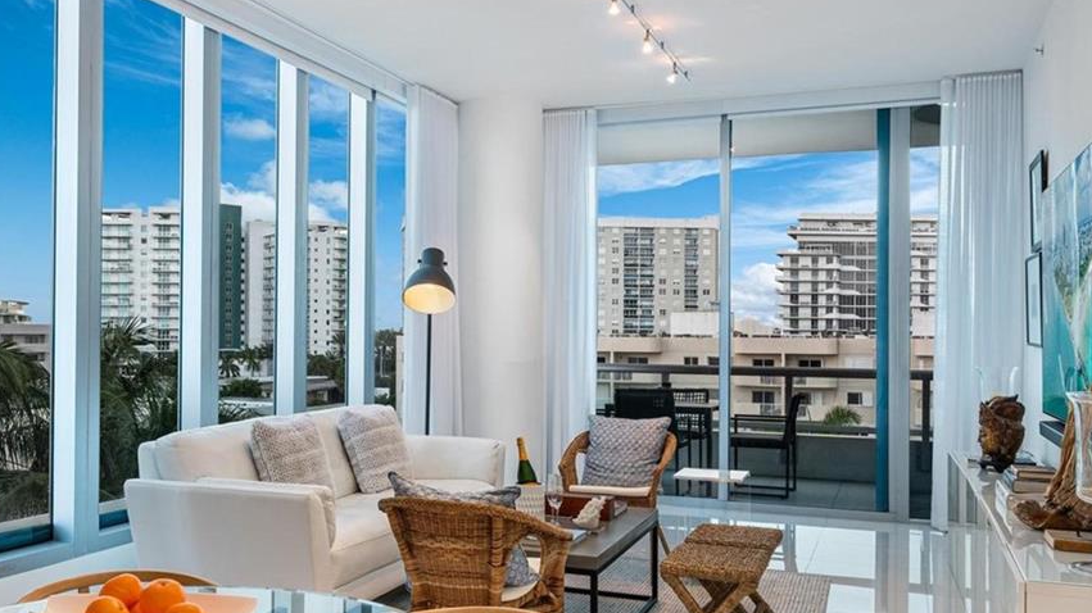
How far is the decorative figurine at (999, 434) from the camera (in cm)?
452.0
